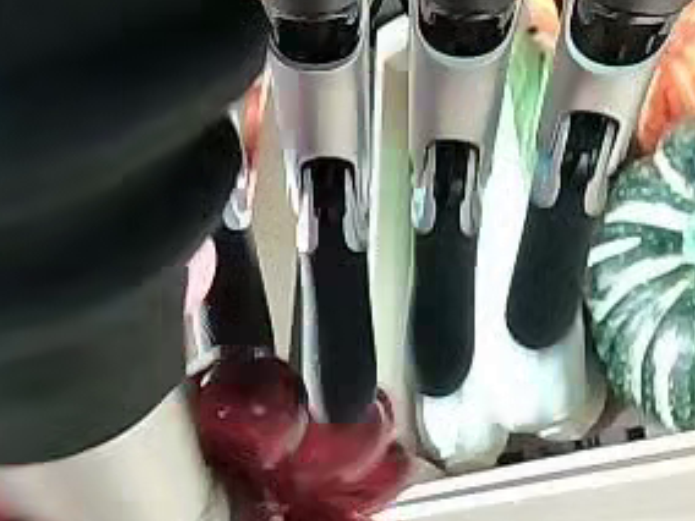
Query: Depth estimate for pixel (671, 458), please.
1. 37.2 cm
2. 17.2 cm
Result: 1
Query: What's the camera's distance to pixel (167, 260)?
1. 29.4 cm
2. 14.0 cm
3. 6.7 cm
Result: 3
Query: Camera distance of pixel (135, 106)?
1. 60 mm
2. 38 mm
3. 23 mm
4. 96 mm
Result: 1
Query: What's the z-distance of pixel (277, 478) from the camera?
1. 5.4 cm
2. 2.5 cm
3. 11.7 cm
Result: 3
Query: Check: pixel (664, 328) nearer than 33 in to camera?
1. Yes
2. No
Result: 1
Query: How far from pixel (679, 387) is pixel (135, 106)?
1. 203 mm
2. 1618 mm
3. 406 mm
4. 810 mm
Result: 3
